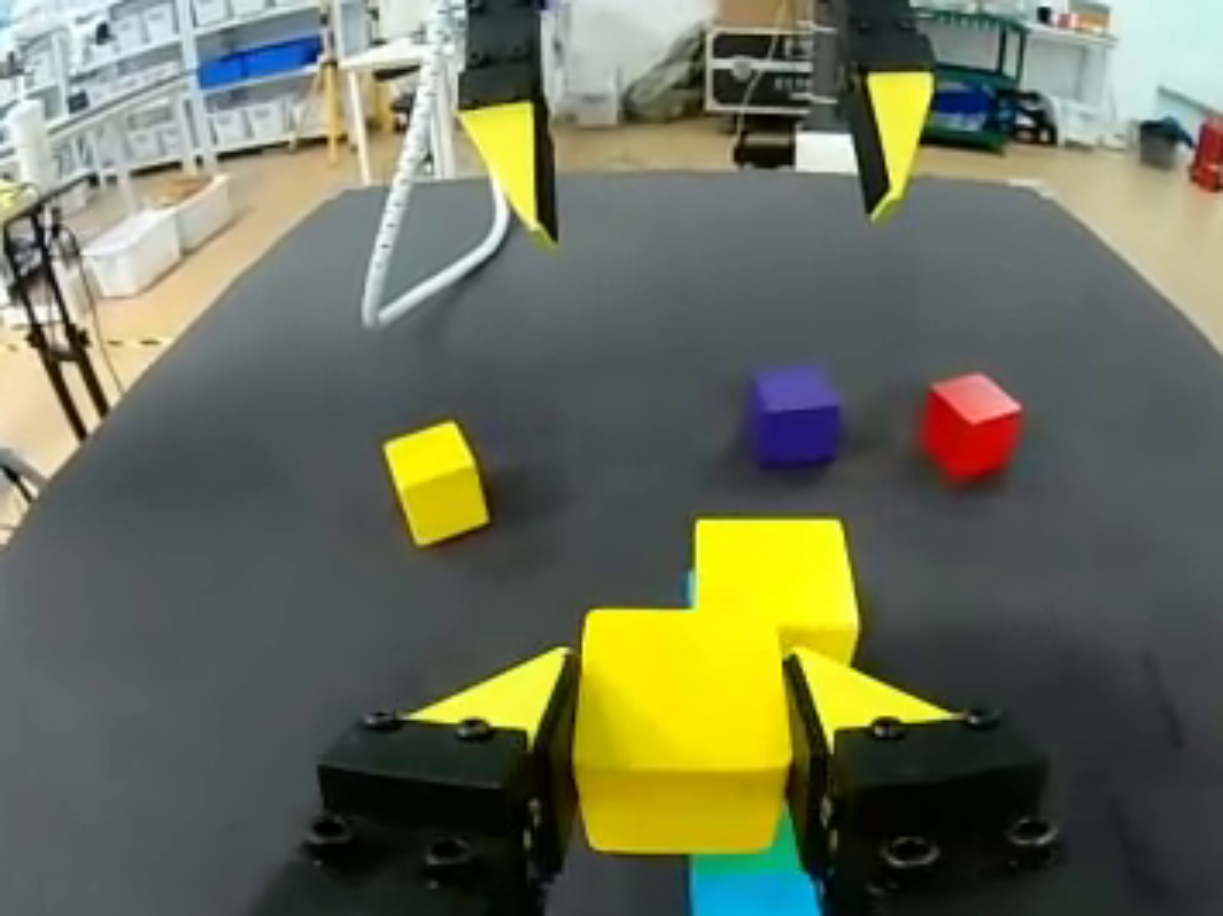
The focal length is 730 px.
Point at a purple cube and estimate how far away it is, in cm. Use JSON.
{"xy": [790, 401], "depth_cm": 28.9}
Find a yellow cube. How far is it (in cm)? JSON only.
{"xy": [680, 748], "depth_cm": 8.8}
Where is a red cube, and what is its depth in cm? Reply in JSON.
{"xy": [973, 421], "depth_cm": 27.8}
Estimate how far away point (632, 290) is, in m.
0.43
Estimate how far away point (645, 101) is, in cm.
384.3
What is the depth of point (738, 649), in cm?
10.7
